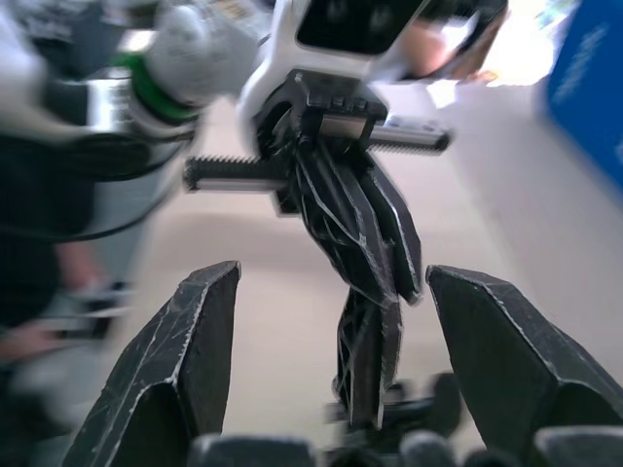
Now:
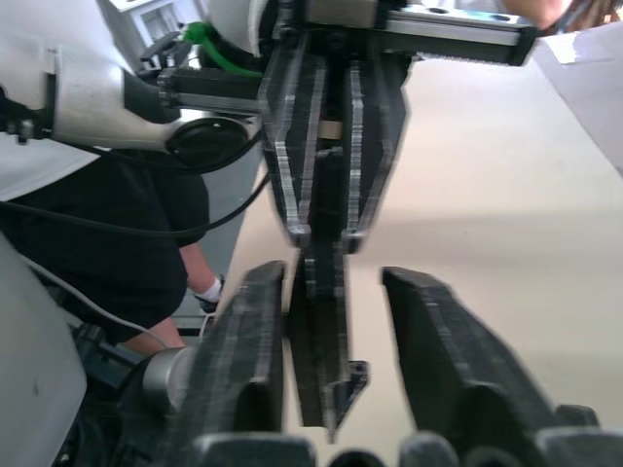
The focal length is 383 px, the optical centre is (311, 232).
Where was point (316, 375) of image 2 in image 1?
moved
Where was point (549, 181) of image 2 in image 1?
[428, 204]
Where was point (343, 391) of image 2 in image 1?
moved
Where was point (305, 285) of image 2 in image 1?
moved
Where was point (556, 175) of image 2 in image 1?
[433, 200]
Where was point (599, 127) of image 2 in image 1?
[465, 164]
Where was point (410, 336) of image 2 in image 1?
on the gripper
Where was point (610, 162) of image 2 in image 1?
[472, 194]
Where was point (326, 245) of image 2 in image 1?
moved
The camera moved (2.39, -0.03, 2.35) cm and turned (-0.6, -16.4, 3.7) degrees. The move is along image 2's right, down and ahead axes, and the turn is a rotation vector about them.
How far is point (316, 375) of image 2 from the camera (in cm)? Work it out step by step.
In image 1: it moved, so can't triangulate
Depth by eye ≈ 9.5 cm
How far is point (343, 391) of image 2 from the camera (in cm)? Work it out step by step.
In image 1: it moved, so can't triangulate
Depth by eye ≈ 9.7 cm
